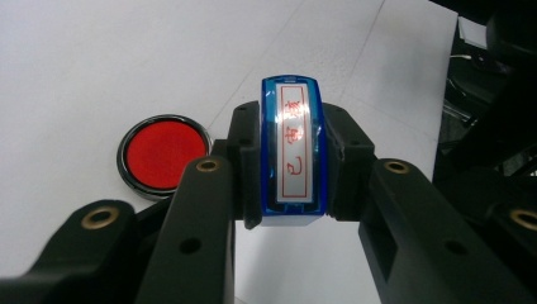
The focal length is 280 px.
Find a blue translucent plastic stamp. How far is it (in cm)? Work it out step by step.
Location: (293, 148)
Edge pixels: (293, 76), (293, 214)
Size in the image = 214 − 76 = 138 px
Physical size ≈ 4.3 cm
Depth = focal length × physical size / size in the image = 280 × 4.3 / 138 = 8.7 cm
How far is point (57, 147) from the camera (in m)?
0.200
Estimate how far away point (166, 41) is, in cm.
26.9
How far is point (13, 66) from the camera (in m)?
0.224
